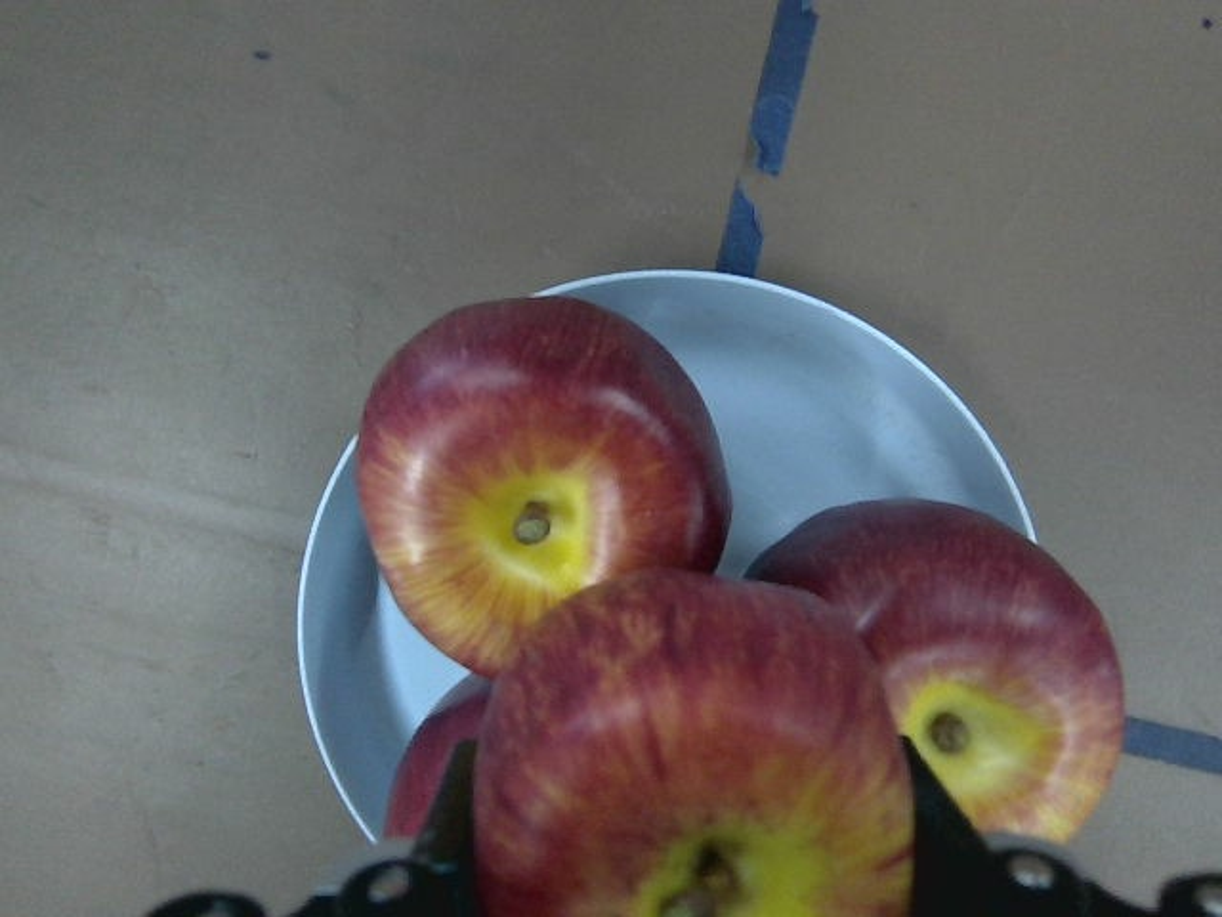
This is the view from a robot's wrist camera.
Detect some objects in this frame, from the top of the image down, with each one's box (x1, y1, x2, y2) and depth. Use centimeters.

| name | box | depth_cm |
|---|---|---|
| blue tape | [750, 0, 819, 176] | 20.9 |
| blue tape | [716, 181, 764, 277] | 21.6 |
| light blue bowl | [298, 269, 1035, 841] | 21.4 |
| blue tape | [1123, 716, 1222, 774] | 23.1 |

